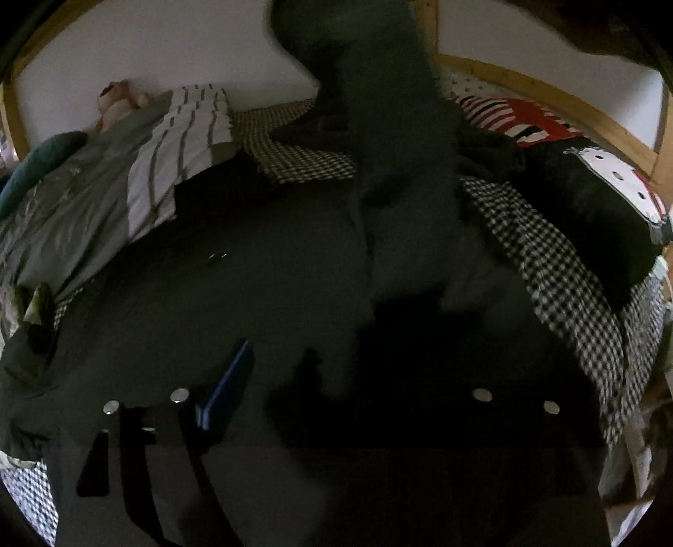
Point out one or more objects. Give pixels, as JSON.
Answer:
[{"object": "grey striped duvet", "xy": [160, 168]}, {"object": "checked bedsheet", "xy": [568, 295]}, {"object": "red striped pillow", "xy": [517, 118]}, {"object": "black cartoon-print pillow", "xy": [589, 189]}, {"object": "large dark garment", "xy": [261, 295]}]

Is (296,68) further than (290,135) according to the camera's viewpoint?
Yes

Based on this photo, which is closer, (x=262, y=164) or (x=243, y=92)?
(x=262, y=164)

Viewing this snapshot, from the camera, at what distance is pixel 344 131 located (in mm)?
489

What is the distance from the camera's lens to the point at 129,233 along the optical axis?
14.13 inches

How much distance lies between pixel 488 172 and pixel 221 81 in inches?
41.23

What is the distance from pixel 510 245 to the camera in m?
0.29

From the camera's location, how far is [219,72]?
0.72m

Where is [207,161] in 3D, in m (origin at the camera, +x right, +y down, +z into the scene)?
(-0.252, -0.231, 0.425)

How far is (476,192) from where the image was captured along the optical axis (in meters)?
0.36

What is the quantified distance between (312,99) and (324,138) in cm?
64.3

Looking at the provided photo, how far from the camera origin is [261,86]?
0.83 metres

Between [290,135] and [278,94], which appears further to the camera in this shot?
[278,94]

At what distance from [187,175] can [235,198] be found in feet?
0.48

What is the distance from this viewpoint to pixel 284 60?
77.2 centimetres

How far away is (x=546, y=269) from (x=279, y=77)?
1141 millimetres

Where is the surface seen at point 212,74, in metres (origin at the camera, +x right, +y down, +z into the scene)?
(-0.503, -0.840, 0.716)

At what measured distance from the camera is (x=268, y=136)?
618 mm
